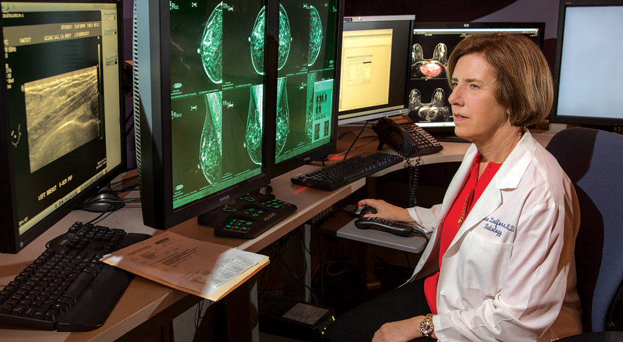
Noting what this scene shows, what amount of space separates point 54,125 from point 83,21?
265mm

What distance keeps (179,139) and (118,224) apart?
39 centimetres

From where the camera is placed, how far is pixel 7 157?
2.60ft

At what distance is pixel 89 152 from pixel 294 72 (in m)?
0.68

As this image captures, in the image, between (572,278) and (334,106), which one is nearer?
(572,278)

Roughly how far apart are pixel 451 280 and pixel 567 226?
0.32 meters

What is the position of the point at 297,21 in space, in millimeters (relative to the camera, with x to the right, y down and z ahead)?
(-45, -480, 1535)

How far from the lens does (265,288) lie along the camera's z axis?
2.41 meters

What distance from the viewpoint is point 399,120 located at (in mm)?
2377

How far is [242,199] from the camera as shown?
1.42 m

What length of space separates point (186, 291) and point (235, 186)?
1.33 ft

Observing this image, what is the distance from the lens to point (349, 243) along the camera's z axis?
3.06 metres

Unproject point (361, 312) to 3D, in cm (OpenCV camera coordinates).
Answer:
(15, 44, 148)

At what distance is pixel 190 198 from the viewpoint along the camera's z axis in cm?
115

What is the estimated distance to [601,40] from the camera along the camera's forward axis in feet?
7.60

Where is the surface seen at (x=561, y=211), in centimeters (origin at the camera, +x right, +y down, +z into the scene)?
(59, 10, 113)

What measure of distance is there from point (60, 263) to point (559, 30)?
7.86ft

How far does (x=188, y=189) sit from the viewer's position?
3.73 ft

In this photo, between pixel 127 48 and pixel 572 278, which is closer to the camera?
pixel 572 278

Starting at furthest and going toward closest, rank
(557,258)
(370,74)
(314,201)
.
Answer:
(370,74) > (314,201) > (557,258)

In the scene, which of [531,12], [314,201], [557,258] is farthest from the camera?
[531,12]

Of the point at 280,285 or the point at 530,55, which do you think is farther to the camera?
the point at 280,285

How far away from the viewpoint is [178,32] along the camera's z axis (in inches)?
40.5
